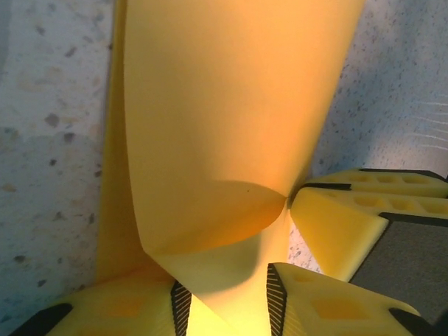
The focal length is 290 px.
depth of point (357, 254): 0.102 metres
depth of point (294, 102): 0.110 metres
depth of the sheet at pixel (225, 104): 0.086 metres
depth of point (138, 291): 0.069 metres
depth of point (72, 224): 0.066 metres
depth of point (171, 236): 0.087 metres
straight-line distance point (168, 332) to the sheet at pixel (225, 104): 0.062 metres
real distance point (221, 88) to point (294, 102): 0.039 metres
